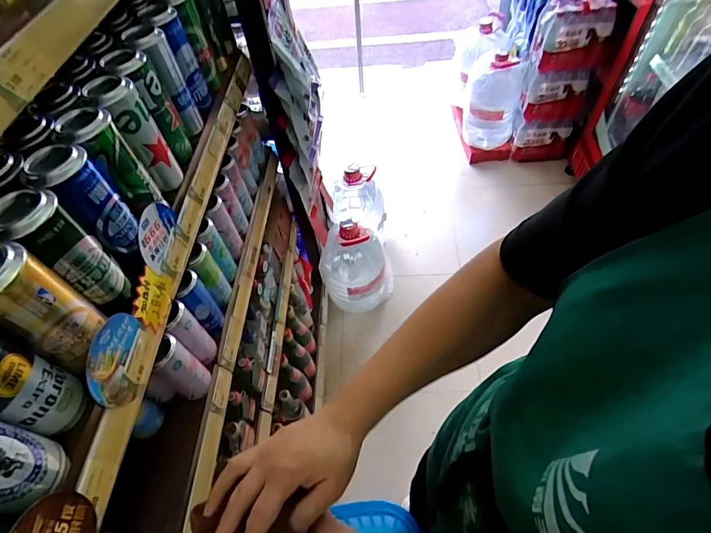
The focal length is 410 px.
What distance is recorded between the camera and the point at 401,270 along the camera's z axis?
1744 millimetres

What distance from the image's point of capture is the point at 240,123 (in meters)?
0.872

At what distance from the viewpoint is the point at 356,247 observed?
1.333m

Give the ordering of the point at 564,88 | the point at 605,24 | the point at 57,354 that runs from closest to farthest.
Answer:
the point at 57,354, the point at 605,24, the point at 564,88

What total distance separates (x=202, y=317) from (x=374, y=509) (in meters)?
0.705

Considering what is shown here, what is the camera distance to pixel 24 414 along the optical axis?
359 millimetres

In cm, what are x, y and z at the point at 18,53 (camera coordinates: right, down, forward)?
(-31.4, -19.8, 37.8)

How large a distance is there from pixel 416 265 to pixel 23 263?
1.537 m

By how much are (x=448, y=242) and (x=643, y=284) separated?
5.632 ft

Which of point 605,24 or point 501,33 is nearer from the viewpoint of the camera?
point 605,24

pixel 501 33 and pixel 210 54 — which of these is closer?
pixel 210 54

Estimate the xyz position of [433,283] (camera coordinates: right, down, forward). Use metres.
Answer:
(0.335, 0.072, 1.738)

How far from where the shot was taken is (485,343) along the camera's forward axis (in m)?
0.418

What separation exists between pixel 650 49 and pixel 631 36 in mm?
81

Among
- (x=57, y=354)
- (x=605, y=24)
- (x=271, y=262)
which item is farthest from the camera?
(x=605, y=24)

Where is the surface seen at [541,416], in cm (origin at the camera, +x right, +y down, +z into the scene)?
(12.6, 10.2, 27.7)

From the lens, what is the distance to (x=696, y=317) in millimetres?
201

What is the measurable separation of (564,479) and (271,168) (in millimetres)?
976

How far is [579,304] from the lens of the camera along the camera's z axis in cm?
27.4

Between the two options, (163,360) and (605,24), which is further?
(605,24)

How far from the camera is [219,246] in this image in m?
0.745

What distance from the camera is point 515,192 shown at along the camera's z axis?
187.2 cm

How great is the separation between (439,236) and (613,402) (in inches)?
67.23
